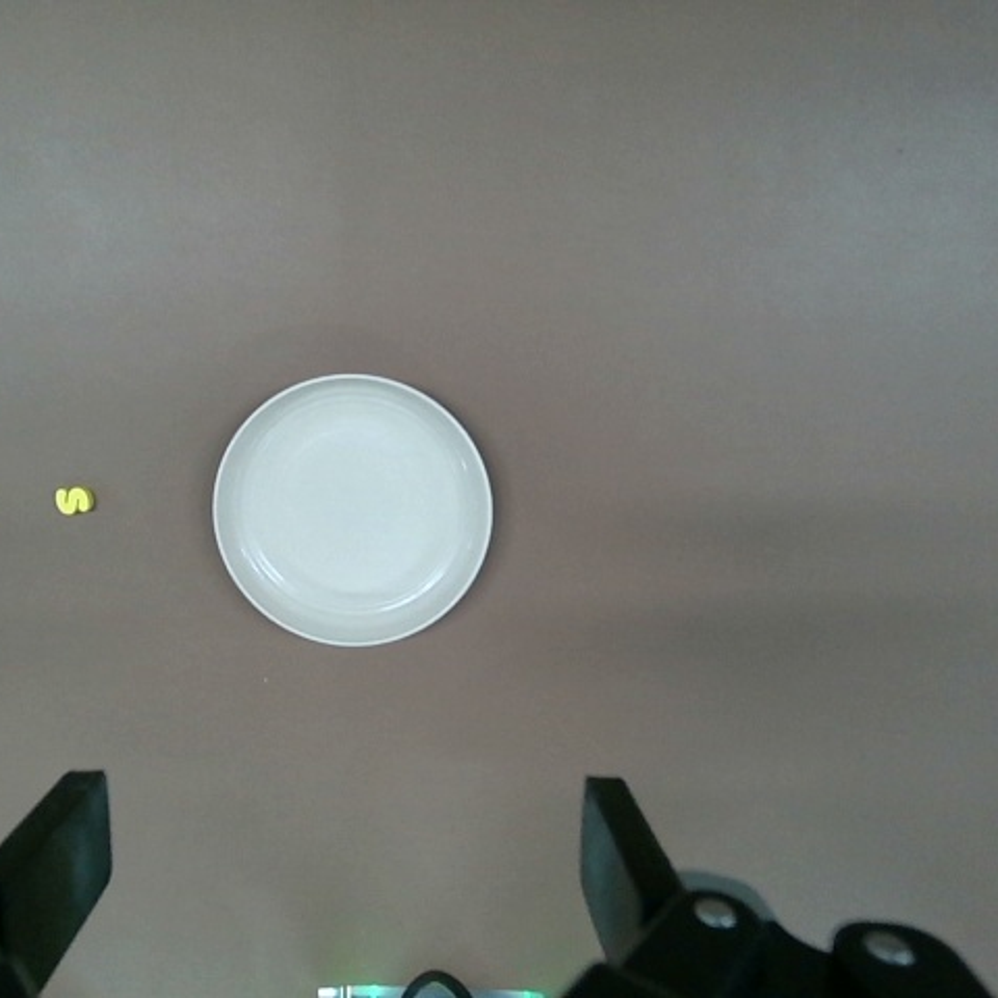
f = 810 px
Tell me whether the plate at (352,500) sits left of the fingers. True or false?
true

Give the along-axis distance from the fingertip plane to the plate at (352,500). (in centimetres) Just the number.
43.3

